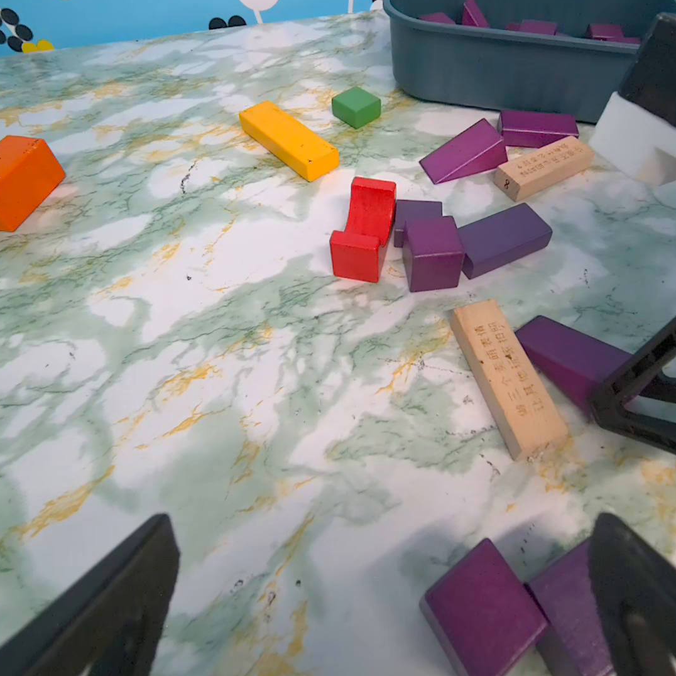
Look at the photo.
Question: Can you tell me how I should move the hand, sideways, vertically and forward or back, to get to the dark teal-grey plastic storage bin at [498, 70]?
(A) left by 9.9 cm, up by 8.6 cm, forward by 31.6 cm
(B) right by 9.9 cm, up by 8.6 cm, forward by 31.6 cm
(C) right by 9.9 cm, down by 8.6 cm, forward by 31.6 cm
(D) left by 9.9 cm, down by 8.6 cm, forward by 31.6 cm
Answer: B

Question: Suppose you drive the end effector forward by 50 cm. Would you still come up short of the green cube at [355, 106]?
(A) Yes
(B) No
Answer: B

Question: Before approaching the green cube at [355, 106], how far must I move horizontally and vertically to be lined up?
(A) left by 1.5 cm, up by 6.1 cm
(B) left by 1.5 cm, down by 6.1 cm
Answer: A

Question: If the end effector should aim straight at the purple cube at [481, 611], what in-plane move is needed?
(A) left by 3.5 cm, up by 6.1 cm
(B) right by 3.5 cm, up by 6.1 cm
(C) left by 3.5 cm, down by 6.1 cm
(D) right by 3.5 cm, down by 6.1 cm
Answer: D

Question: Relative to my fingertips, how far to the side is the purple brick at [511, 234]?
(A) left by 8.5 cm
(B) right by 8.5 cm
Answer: B

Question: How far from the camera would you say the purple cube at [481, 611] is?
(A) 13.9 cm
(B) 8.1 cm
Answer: A

